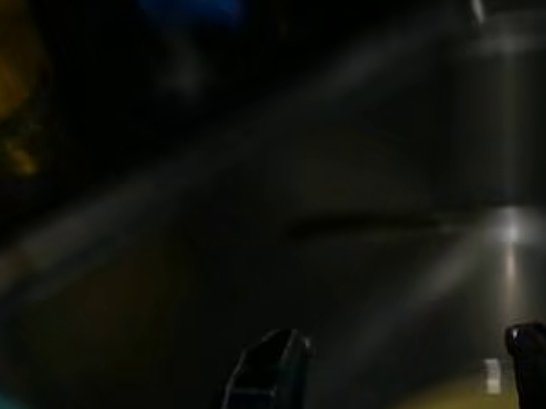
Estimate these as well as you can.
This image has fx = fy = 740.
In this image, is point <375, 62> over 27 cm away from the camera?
yes
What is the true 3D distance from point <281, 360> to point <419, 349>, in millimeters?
494 mm
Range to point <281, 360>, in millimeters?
96 mm
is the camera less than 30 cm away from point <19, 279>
no
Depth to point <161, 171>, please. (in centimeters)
45.6 cm
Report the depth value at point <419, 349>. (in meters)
0.568 m
